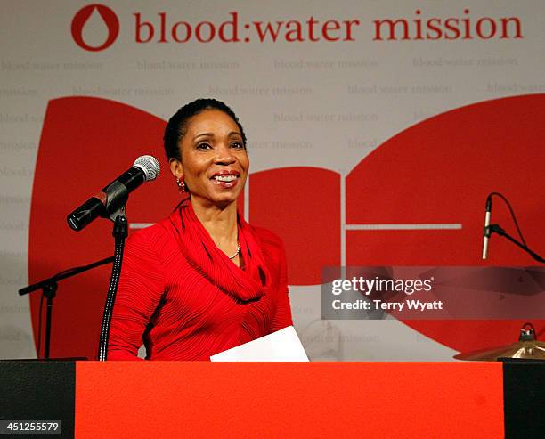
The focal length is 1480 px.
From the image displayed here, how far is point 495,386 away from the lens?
1.91 meters

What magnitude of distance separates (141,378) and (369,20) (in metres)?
5.39

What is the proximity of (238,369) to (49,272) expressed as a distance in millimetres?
5204

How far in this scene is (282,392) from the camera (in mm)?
1930

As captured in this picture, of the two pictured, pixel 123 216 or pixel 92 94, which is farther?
pixel 92 94

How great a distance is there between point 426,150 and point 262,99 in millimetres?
839

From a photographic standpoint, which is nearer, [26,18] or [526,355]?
[526,355]

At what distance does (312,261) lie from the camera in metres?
7.00

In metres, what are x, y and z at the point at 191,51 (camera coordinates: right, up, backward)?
(-0.40, 0.83, -7.27)

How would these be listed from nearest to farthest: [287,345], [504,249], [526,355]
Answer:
[287,345], [526,355], [504,249]

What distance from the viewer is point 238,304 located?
417 cm

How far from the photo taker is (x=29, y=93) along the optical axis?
732cm

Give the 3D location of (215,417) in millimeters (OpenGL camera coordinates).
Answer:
(-74, -258, -1926)

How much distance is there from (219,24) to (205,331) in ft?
11.2

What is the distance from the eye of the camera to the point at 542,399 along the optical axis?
6.22 ft

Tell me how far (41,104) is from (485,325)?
2.43m

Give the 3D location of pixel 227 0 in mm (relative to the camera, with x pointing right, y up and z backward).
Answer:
(-221, 1077, -7262)

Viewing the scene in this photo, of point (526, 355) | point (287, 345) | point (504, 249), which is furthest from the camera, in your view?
point (504, 249)

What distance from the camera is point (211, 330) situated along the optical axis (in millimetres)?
4113

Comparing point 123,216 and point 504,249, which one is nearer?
point 123,216

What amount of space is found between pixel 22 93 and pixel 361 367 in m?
5.62

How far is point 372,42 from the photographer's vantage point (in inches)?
282

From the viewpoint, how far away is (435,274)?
688 cm
